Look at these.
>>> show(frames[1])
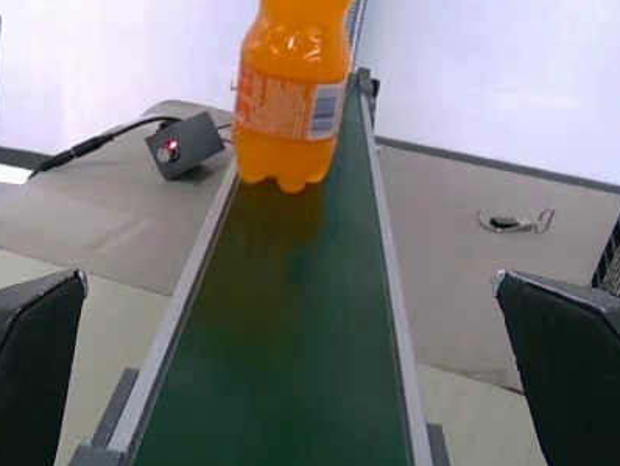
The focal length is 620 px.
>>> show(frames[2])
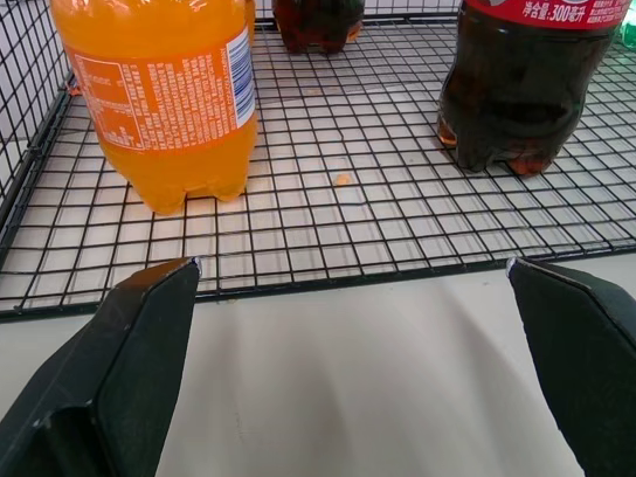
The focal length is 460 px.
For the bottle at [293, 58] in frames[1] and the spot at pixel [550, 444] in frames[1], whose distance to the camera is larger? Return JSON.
{"answer": "bottle at [293, 58] in frames[1]"}
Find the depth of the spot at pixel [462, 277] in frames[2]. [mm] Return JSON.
{"answer_mm": 175}
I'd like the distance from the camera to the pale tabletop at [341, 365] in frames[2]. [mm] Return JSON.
{"answer_mm": 145}
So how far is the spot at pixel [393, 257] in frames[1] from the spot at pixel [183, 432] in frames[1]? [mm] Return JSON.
{"answer_mm": 149}
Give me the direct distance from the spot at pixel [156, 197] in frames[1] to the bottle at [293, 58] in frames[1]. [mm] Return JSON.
{"answer_mm": 229}
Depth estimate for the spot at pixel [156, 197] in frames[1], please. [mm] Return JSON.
{"answer_mm": 505}
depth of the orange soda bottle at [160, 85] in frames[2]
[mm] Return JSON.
{"answer_mm": 153}
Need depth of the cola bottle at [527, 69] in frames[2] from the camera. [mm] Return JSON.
{"answer_mm": 181}
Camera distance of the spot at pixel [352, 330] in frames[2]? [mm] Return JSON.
{"answer_mm": 155}
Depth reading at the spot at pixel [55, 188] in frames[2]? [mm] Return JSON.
{"answer_mm": 206}
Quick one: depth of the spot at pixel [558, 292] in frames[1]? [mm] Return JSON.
{"answer_mm": 90}
